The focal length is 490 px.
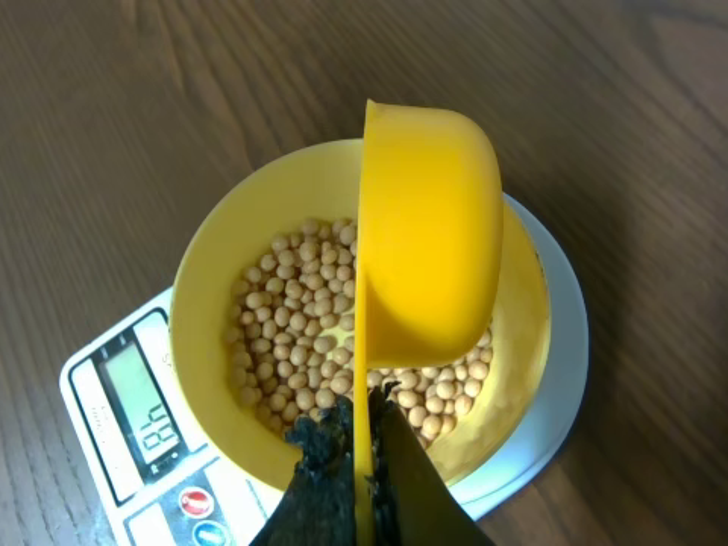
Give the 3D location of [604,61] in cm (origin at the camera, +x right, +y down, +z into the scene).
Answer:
(13.6, -12.0, 28.1)

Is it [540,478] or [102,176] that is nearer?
[540,478]

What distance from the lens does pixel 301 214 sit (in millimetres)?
196

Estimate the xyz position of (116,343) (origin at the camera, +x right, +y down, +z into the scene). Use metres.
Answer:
(-0.115, 0.032, 0.223)

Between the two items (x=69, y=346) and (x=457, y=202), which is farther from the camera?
(x=69, y=346)

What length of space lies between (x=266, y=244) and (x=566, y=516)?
0.536 ft

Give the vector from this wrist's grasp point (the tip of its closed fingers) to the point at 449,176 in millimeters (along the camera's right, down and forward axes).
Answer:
(20, -53, 3)

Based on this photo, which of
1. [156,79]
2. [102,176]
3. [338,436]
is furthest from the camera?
[156,79]

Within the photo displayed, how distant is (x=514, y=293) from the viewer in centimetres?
16.2

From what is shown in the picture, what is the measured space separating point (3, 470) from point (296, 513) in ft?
0.784

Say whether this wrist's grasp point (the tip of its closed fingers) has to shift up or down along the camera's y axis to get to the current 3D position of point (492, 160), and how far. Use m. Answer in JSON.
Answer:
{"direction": "up", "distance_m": 0.058}

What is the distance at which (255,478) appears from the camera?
0.444ft

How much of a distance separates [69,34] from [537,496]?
394 mm

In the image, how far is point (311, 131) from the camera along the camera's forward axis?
0.280m

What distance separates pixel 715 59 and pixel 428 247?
0.280 m

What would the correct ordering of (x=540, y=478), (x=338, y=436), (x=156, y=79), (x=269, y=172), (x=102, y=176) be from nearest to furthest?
(x=338, y=436) → (x=269, y=172) → (x=540, y=478) → (x=102, y=176) → (x=156, y=79)

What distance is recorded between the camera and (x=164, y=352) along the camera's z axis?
0.217 meters

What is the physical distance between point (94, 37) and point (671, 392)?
39.3 cm

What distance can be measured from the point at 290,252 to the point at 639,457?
0.547 ft

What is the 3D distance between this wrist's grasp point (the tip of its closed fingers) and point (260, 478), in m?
0.054

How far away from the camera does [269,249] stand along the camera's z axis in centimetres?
19.7

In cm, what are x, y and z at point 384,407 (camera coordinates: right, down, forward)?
(0.4, 2.4, 9.0)

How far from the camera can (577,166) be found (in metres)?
0.258

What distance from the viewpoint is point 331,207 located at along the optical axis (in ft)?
0.647

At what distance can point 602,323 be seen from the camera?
8.97 inches

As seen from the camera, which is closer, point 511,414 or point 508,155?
point 511,414

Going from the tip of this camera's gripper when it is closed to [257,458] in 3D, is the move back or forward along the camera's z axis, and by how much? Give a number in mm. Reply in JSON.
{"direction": "forward", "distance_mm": 53}
